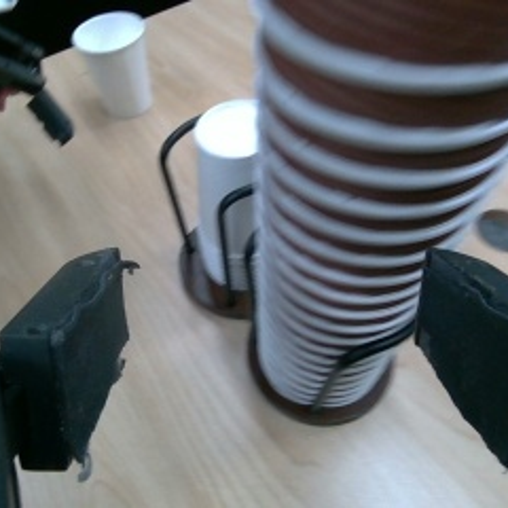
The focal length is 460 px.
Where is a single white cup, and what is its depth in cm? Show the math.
Position in the image: (117, 64)
Opposite edges: (89, 67), (146, 62)
Span in pixels = √((146 - 89)² + (67 - 62)²) = 57 px
True span ≈ 6.0 cm
Depth = focal length · true span / span in pixels = 460 · 6.0 / 57 = 48.4 cm
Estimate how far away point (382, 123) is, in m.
0.133
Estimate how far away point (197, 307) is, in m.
0.381
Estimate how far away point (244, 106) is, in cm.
29.7
